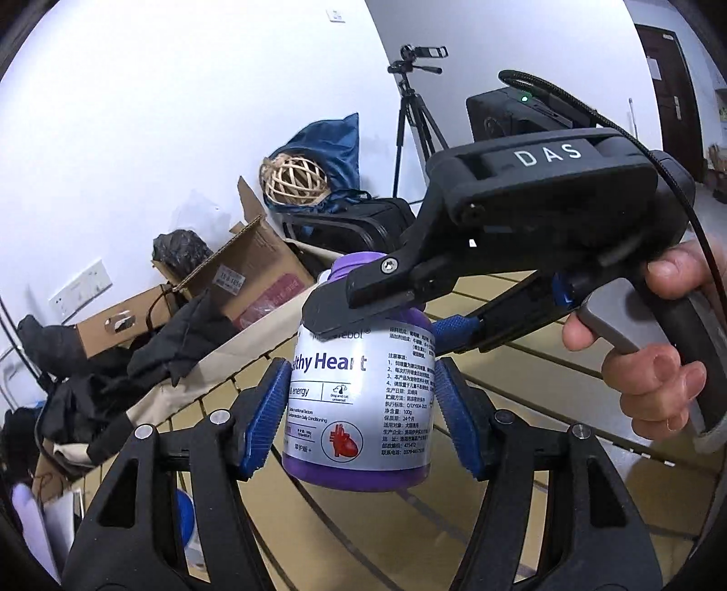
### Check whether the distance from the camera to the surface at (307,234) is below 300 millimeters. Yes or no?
No

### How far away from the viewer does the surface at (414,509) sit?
15 centimeters

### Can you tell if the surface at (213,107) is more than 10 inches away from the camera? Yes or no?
Yes

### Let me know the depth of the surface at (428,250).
8 centimeters

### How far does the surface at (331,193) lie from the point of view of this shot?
80 centimeters

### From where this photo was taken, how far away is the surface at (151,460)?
5 centimeters

